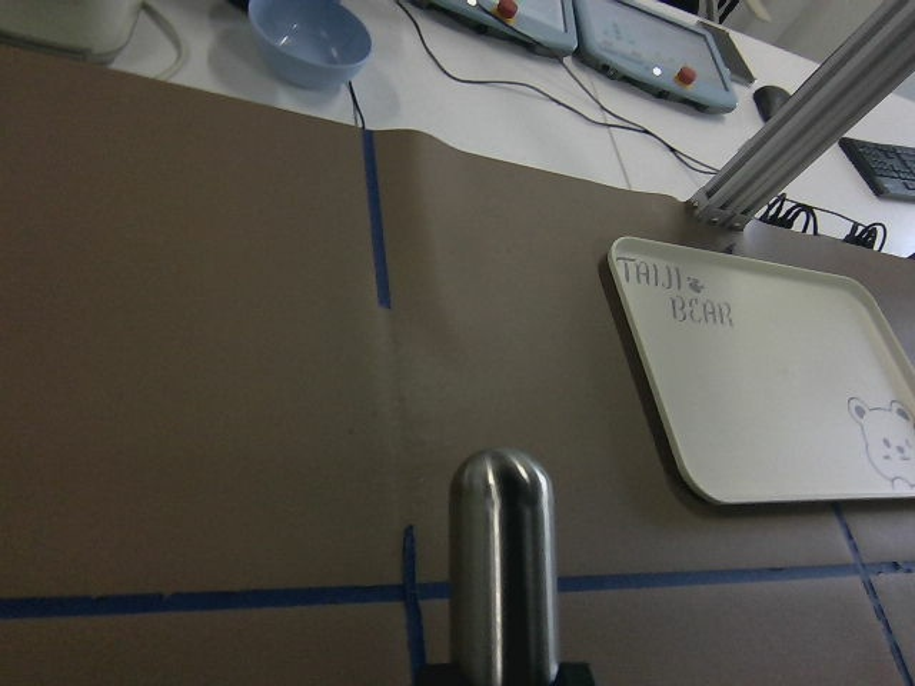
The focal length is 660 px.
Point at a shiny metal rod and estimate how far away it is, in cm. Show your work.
Pixel: (503, 560)
Edges: (451, 567), (554, 567)
Apparent size = 554 - 451 = 103 px
Real size ≈ 2.1 cm
Distance = focal length * real size / apparent size = 660 * 2.1 / 103 = 13.5 cm
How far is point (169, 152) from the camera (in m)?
0.483
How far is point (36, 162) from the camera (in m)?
0.435
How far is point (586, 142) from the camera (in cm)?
92.1
